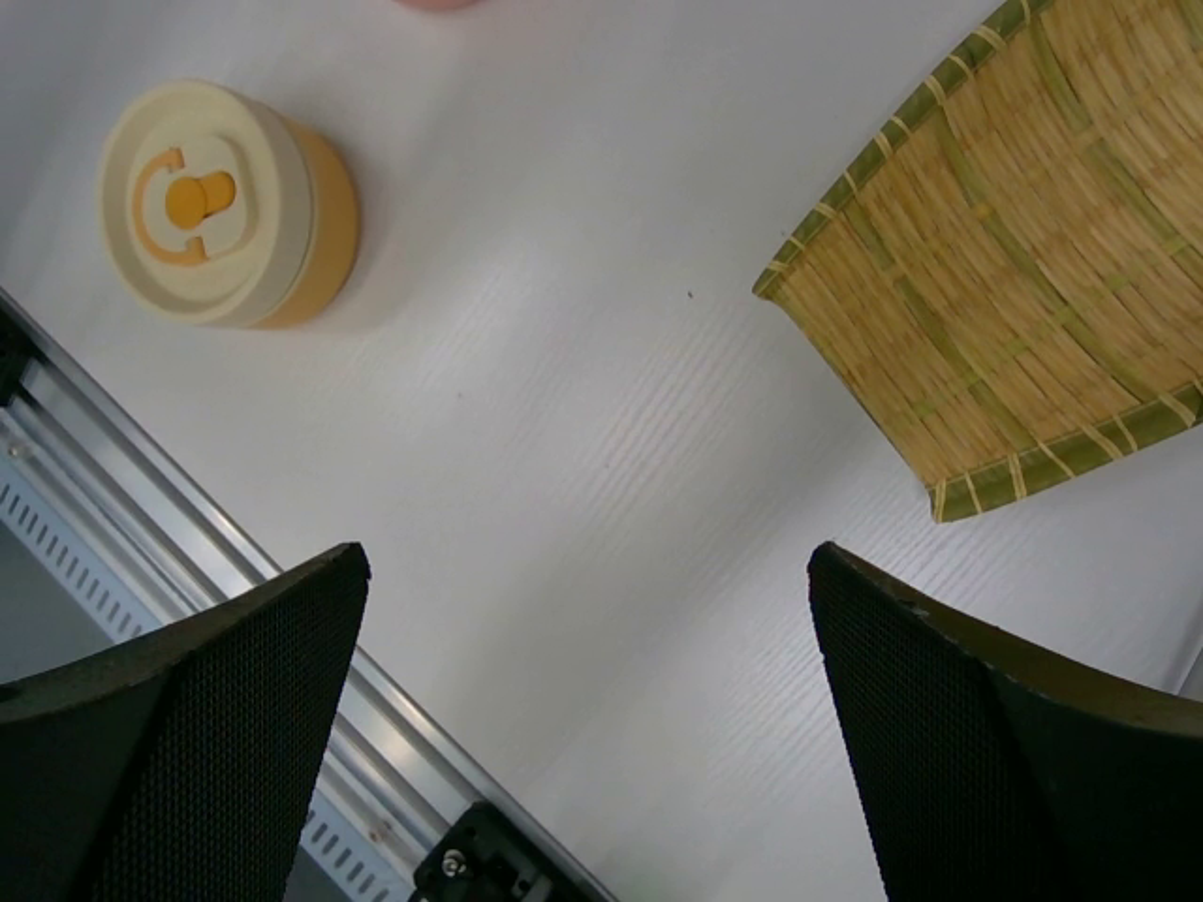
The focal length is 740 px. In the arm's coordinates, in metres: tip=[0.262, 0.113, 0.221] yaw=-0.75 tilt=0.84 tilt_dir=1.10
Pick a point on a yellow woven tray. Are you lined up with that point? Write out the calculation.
Yellow woven tray: pixel (1053, 264)
Going straight down, the gripper lands at: (717, 471)
Error right in the picture ≈ 0.134 m
Error up in the picture ≈ 0.089 m
Picture right, in the arm's axes = (cos(yaw), sin(yaw)) = (cos(-0.75), sin(-0.75)) = (0.732, -0.682)
Picture up, in the arm's axes = (-sin(yaw), cos(yaw)) = (0.682, 0.732)
Move = error right × picture right + error up × picture up = 0.134 × (0.732, -0.682) + 0.089 × (0.682, 0.732) = (0.159, -0.026) m
Target = tip + move = (0.262, 0.113) + (0.159, -0.026) = (0.421, 0.087) m
Distance to move = √(0.159² + (-0.026)²) = 0.161 m
Lined up (within 0.02 m)? 0.161 ≥ 0.02, so no
